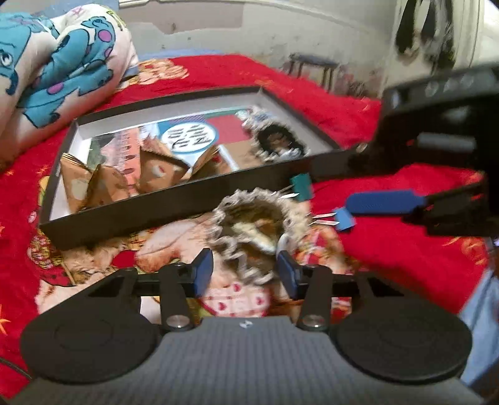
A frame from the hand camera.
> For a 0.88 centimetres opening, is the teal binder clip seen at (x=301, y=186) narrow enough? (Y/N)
N.
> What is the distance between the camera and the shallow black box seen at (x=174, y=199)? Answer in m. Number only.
0.188
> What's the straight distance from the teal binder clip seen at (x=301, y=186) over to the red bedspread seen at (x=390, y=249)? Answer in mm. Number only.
109
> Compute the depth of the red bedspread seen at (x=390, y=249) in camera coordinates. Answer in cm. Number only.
18.4
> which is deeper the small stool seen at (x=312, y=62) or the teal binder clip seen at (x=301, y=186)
small stool
